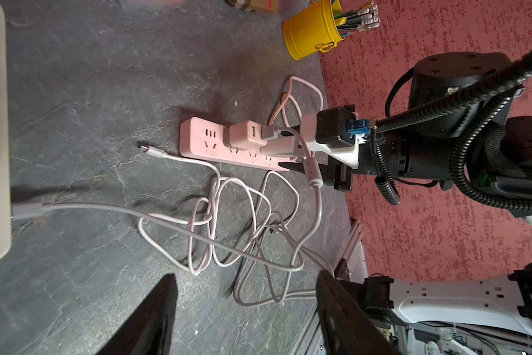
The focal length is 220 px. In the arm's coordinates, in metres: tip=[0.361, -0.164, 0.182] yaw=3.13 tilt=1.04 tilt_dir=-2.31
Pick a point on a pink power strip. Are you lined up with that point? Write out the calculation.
Pink power strip: at (202, 145)
Spot straight below the gripper: (109, 245)
Offset right in the picture ≈ 0.079 m
Offset up in the picture ≈ 0.103 m
Picture right, in the arm's axes = (cos(yaw), sin(yaw)) = (cos(3.13), sin(3.13)) = (-1.000, 0.012)
Picture up, in the arm's axes = (-sin(yaw), cos(yaw)) = (-0.012, -1.000)
Move = offset right × picture right + offset up × picture up = 0.079 × (-1.000, 0.012) + 0.103 × (-0.012, -1.000) = (-0.080, -0.102) m
New position = tip + move = (0.361, -0.164) + (-0.080, -0.102) = (0.281, -0.266) m
Length of the move = √((-0.080)² + (-0.102)²) = 0.130 m
Lined up (within 0.02 m)? 0.130 ≥ 0.02, so no
